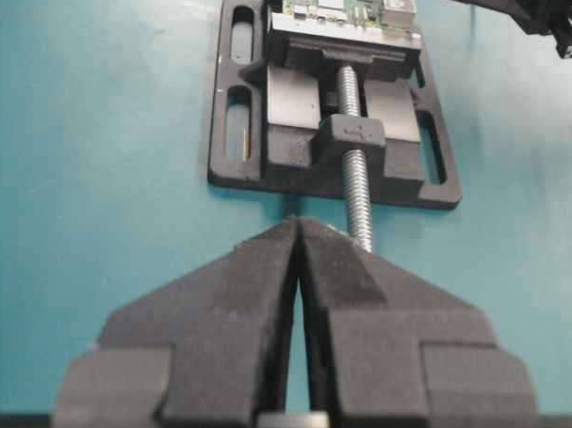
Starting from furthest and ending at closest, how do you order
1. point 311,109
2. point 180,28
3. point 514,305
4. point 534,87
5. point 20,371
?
point 534,87
point 180,28
point 311,109
point 514,305
point 20,371

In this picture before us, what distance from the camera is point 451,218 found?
393 mm

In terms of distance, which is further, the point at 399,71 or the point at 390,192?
the point at 399,71

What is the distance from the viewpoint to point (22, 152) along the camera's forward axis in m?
0.35

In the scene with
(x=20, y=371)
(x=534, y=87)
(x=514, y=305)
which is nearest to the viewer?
(x=20, y=371)

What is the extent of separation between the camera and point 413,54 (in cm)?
40.2

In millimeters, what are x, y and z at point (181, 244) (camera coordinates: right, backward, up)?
(-59, -339, -17)

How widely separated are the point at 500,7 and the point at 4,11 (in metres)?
0.35

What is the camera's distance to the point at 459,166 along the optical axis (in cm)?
42.6

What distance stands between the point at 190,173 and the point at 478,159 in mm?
208

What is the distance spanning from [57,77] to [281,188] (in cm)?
17.0

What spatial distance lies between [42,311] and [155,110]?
0.16 meters

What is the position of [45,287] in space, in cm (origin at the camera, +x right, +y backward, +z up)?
(-12.4, -30.6, -3.8)

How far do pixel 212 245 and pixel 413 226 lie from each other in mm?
130

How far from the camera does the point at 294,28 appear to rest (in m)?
0.39

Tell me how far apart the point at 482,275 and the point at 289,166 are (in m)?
0.14

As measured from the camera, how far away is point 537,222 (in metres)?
0.41

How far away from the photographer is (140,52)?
1.415ft

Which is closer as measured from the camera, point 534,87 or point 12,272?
point 12,272

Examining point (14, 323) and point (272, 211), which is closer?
point (14, 323)

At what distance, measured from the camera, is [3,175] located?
343mm

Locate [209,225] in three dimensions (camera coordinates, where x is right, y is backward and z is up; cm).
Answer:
(-4.5, -35.1, -0.7)

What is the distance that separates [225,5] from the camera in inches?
18.61
